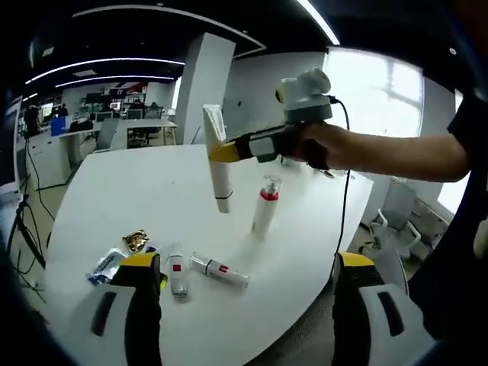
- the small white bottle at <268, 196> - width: 44 millimetres.
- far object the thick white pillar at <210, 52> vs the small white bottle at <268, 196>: The thick white pillar.
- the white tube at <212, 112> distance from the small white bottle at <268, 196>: 222 millimetres.
